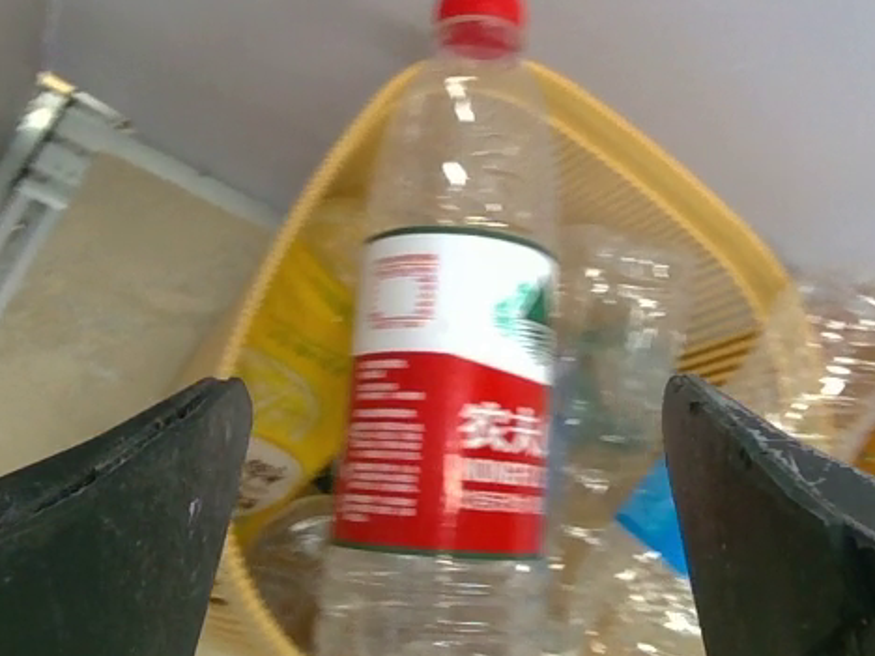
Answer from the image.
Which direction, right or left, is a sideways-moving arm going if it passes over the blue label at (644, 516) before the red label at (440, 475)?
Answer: left
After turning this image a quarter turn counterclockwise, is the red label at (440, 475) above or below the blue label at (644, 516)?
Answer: below
